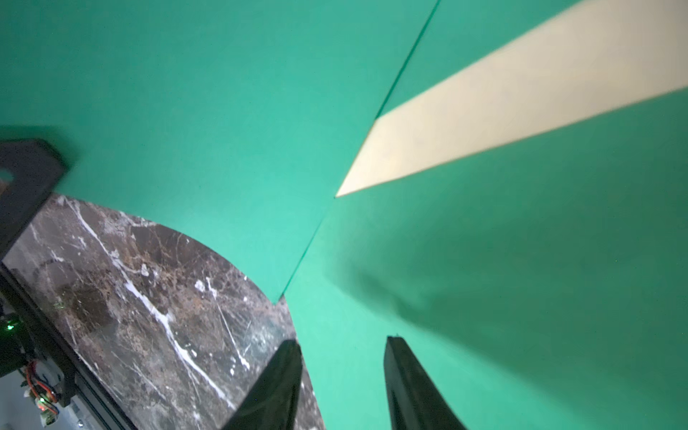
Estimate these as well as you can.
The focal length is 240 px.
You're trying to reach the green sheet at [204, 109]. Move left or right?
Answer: Left.
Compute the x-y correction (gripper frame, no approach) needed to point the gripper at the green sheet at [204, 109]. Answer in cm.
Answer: Left by 7.2 cm, up by 7.7 cm.
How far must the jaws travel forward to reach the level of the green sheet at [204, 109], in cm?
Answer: 7.0 cm.
